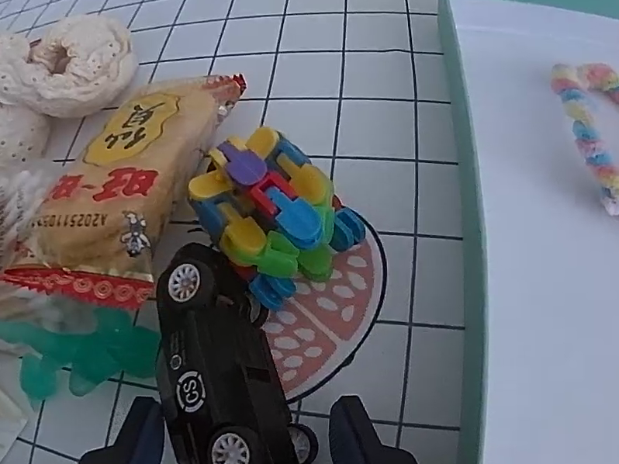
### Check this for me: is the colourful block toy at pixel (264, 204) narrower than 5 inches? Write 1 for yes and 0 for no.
1

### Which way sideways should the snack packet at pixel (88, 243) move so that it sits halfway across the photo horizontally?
right

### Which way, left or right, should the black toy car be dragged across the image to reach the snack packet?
left

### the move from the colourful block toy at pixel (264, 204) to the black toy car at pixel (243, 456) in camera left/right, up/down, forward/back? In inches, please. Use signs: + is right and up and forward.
(-0.2, -2.4, -0.7)

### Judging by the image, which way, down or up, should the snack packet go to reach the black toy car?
down

